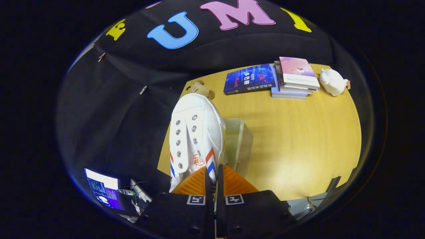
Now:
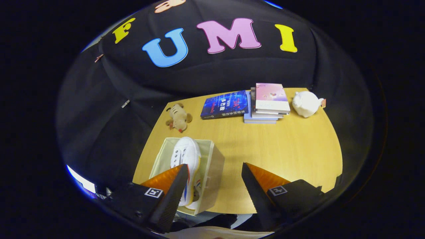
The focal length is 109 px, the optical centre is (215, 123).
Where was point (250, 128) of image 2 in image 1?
[279, 104]
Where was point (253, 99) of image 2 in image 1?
[279, 73]
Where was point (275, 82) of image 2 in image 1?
[298, 57]
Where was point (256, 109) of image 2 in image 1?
[284, 83]
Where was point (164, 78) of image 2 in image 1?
[178, 58]
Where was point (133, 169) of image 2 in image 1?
[158, 155]
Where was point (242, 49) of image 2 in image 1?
[257, 25]
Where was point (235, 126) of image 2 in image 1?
[262, 101]
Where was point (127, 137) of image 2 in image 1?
[149, 122]
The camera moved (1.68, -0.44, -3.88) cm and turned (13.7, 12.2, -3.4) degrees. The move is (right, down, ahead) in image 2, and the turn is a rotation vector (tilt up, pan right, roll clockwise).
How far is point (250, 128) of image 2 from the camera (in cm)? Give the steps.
In image 1: (279, 104)
Lens distortion: too large to triangulate
Depth by eye: about 51.1 cm
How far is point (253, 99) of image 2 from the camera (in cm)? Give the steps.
In image 1: (279, 73)
Lens distortion: too large to triangulate
Depth by eye: about 55.5 cm
